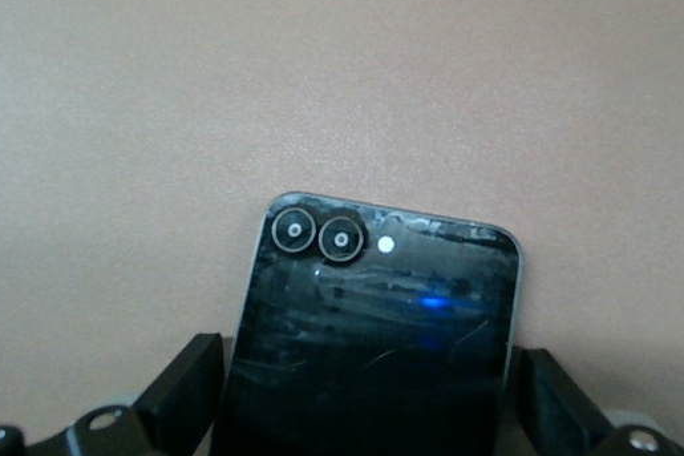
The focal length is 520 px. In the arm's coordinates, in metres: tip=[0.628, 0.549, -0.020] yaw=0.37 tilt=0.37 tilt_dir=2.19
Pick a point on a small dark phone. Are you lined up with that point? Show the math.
Small dark phone: at (375, 339)
Going straight down, the gripper lands at: (378, 350)
Error right in the picture ≈ 0.004 m
Error up in the picture ≈ 0.006 m
Picture right, in the arm's axes = (cos(yaw), sin(yaw)) = (cos(0.37), sin(0.37)) = (0.932, 0.362)
Picture up, in the arm's axes = (-sin(yaw), cos(yaw)) = (-0.362, 0.932)
Move = error right × picture right + error up × picture up = 0.004 × (0.932, 0.362) + 0.006 × (-0.362, 0.932) = (0.002, 0.007) m
Target = tip + move = (0.628, 0.549) + (0.002, 0.007) = (0.630, 0.556) m
Length of the move = √(0.002² + 0.007²) = 0.007 m
Lined up (within 0.02 m)? 0.007 < 0.02, so yes
